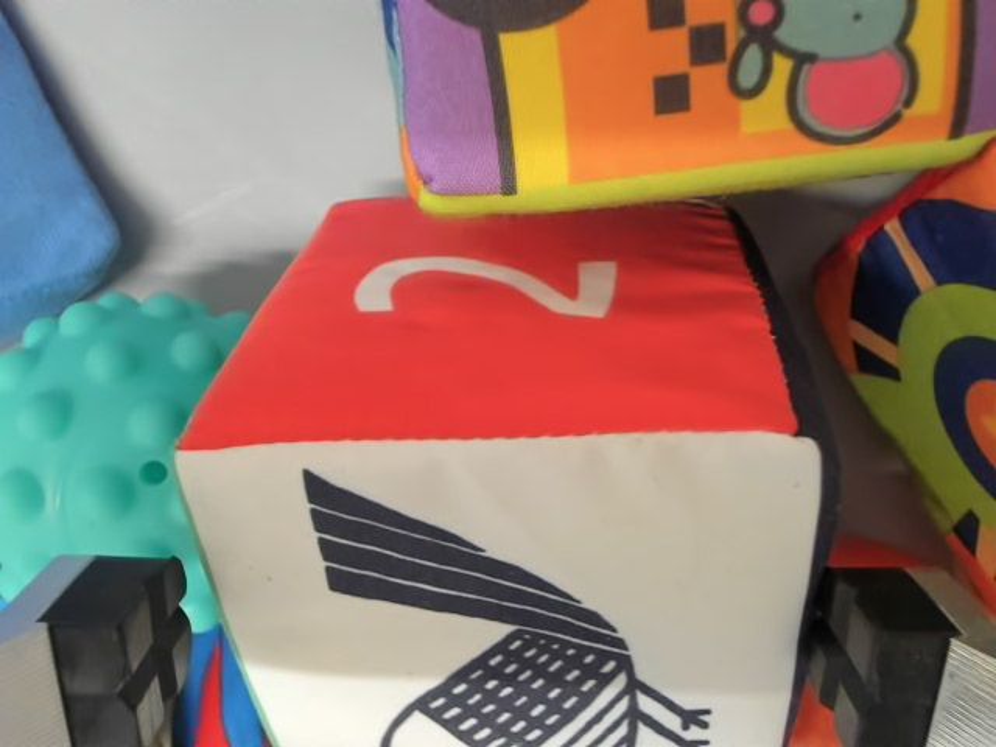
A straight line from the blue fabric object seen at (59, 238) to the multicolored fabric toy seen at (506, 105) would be 116 mm long.
